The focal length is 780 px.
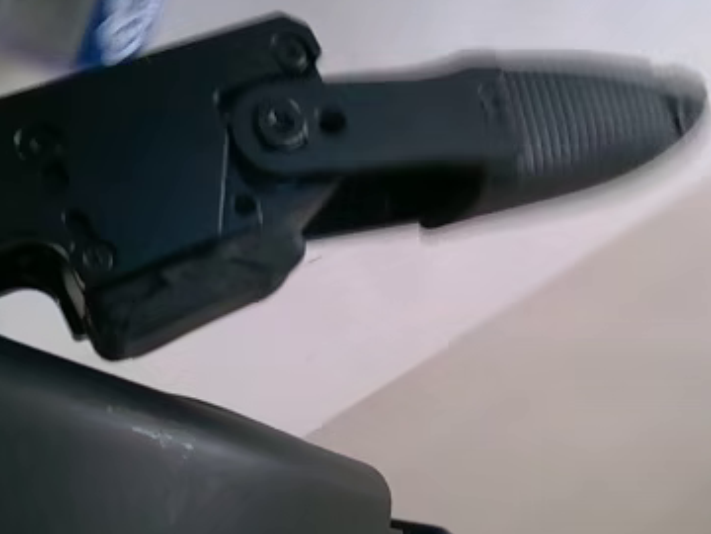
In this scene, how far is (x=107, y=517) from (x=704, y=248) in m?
0.838

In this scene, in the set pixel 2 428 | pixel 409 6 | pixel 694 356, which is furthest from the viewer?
pixel 694 356

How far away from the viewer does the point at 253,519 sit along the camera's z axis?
74mm

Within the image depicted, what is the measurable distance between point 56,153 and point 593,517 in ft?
2.269

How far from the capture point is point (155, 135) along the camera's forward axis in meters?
0.080

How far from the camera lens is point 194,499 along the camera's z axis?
0.226 ft

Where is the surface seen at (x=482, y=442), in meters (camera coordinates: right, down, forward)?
(0.121, 0.167, 0.744)

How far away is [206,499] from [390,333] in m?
0.435

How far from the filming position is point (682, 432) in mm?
707

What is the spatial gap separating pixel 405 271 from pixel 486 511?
0.339 meters

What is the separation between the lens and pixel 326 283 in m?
0.431

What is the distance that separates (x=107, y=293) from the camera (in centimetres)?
7.7

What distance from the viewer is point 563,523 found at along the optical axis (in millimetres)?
685

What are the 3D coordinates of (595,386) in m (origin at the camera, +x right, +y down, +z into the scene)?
(0.231, 0.115, 0.751)

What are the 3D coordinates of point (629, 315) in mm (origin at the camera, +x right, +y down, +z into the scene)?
(274, 49, 784)

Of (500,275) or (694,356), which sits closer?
(500,275)

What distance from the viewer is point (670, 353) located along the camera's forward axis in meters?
0.752

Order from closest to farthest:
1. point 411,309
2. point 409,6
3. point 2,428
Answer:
1. point 2,428
2. point 409,6
3. point 411,309

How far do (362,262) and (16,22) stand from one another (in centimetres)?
25.1

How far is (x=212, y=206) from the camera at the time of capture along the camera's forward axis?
8.2cm

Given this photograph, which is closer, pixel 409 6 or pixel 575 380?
pixel 409 6

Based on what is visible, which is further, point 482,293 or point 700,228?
point 700,228

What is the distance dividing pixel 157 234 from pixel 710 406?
736 millimetres
